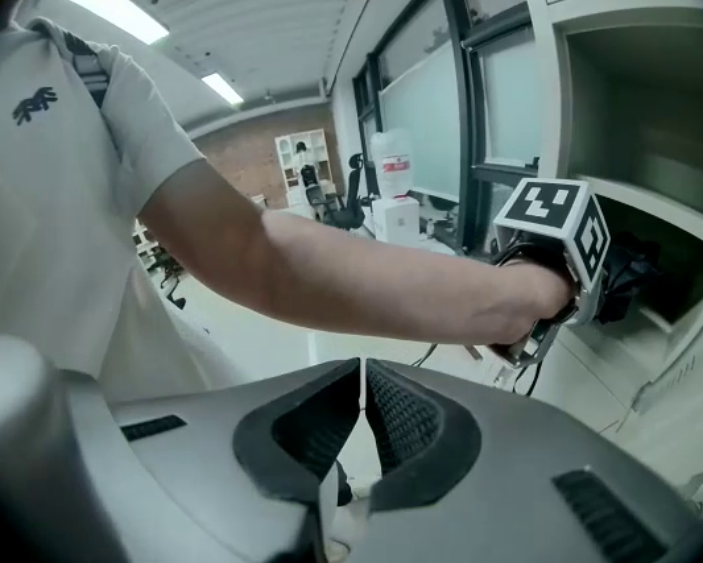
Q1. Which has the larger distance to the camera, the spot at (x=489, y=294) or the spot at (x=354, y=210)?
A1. The spot at (x=354, y=210)

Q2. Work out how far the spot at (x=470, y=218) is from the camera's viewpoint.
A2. 1.27 m

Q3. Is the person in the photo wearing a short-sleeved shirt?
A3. Yes, the person is wearing a short-sleeved shirt.

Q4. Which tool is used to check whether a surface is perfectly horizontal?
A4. A spirit level

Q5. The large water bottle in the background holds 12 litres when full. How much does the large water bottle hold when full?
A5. The large water bottle holds 12 litres when full.

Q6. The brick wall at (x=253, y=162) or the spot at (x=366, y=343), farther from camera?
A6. The brick wall at (x=253, y=162)

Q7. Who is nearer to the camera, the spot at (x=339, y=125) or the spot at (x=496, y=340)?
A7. The spot at (x=496, y=340)

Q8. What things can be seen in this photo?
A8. A person's arm, a gripper, black-and-white markers, ceiling lights, windows, shelves, a chair and a large water bottle.

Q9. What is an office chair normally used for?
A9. It is normally used for sitting on while working at a desk.

